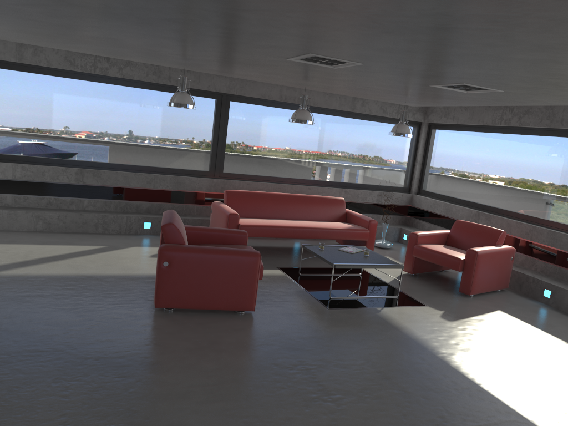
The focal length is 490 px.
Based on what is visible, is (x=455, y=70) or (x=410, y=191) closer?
(x=455, y=70)

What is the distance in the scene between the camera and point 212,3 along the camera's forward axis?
303 centimetres

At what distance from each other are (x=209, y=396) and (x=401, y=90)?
468 centimetres

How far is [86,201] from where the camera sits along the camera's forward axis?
795cm

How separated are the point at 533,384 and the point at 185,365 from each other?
3025mm

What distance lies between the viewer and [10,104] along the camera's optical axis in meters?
7.41

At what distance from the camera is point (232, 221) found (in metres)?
7.22

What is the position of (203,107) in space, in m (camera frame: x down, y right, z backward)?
(-1.82, -1.39, -8.51)

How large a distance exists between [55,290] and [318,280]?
3.25m

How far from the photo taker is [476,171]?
895 centimetres

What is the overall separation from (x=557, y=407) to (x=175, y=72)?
691 cm

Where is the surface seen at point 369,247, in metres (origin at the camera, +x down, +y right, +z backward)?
(0.57, 1.42, -8.22)

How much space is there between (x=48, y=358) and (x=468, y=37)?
3777 mm

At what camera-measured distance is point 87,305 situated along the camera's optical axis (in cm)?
487

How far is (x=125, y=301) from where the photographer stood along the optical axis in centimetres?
510

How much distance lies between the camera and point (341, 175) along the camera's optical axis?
9.78 m

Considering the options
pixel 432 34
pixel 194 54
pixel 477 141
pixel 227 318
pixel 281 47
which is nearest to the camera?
pixel 432 34

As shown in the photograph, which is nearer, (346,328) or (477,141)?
(346,328)

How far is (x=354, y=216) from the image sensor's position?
855 centimetres

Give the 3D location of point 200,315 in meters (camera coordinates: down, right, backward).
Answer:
(1.04, -0.84, -4.98)

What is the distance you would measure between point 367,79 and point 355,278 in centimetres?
280

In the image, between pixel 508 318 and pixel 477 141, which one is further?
pixel 477 141

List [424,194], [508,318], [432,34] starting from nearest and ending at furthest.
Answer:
[432,34], [508,318], [424,194]
